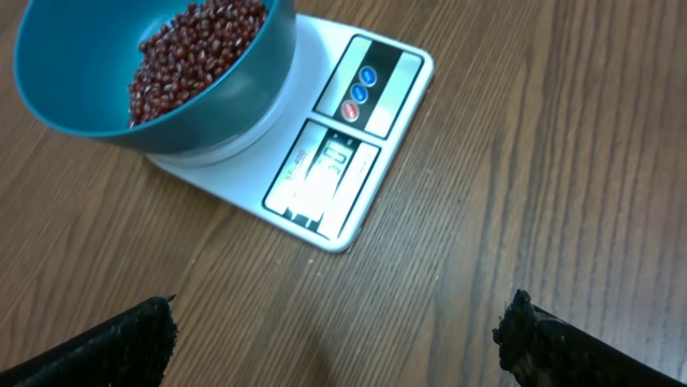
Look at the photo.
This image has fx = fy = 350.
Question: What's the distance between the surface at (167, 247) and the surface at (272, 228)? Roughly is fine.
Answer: ~3 in

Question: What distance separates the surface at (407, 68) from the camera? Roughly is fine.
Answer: ~9 in

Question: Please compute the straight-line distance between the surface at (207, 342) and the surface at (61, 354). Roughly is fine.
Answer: ~7 in

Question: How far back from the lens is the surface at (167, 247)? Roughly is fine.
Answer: ~10 in

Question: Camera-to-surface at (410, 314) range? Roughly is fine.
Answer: ~8 in

